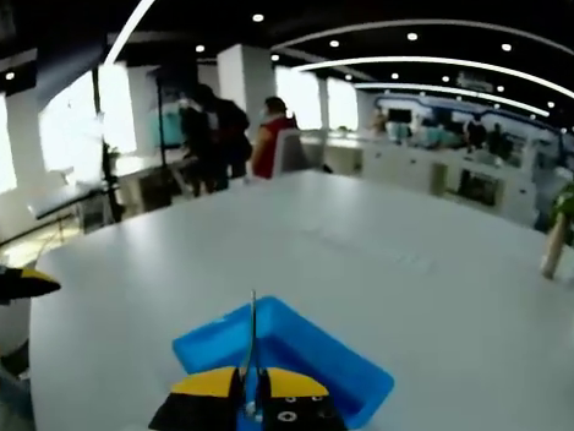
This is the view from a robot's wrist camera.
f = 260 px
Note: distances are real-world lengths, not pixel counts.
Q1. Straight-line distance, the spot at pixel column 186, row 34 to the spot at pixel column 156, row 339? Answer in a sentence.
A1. The distance of the spot at pixel column 186, row 34 from the spot at pixel column 156, row 339 is about 13.2 feet.

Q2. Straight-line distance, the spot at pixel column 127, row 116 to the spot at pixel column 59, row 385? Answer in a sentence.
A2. The distance of the spot at pixel column 127, row 116 from the spot at pixel column 59, row 385 is about 14.2 feet.

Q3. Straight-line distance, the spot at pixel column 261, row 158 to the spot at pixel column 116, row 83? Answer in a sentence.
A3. The distance of the spot at pixel column 261, row 158 from the spot at pixel column 116, row 83 is about 10.9 feet.

